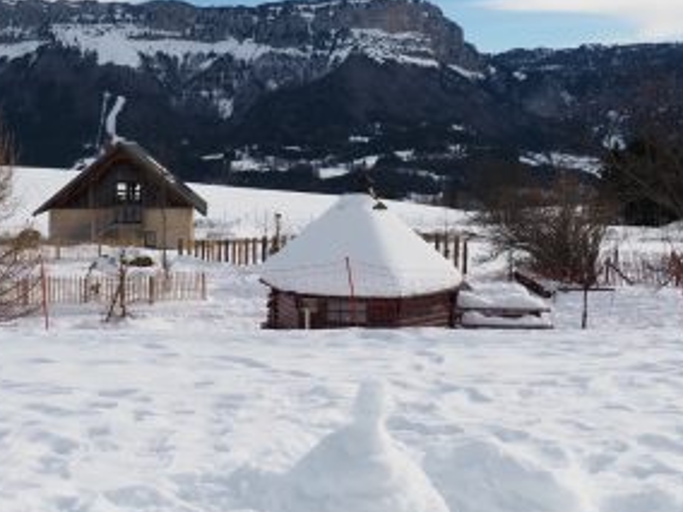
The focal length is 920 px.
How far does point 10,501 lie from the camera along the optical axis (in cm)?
610

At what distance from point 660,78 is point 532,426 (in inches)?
705

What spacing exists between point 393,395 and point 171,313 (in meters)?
16.2

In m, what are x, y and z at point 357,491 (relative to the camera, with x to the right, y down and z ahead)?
(0.08, 1.28, 5.21)

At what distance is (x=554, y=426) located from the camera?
8.14 meters

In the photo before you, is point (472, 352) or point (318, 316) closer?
point (472, 352)

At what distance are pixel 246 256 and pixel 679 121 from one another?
21373 mm

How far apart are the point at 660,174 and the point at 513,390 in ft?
44.6

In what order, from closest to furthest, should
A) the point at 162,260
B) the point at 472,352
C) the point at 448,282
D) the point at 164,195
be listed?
the point at 472,352
the point at 448,282
the point at 162,260
the point at 164,195

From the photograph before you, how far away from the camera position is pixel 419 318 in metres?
20.0

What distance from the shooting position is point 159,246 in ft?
142

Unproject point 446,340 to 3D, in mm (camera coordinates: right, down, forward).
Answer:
(1391, 1106, 12532)

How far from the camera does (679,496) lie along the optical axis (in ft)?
21.1

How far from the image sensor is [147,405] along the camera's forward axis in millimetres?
8604

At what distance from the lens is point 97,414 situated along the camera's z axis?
8.20m

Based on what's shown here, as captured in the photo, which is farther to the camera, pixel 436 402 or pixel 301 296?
pixel 301 296

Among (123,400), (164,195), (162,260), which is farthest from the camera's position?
(164,195)

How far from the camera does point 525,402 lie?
9.01 metres

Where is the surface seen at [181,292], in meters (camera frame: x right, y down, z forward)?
(-4.95, 1.09, 28.53)

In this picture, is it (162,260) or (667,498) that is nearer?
(667,498)

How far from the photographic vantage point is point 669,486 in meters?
6.61

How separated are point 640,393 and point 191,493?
5.08 meters

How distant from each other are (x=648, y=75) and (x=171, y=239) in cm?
2659
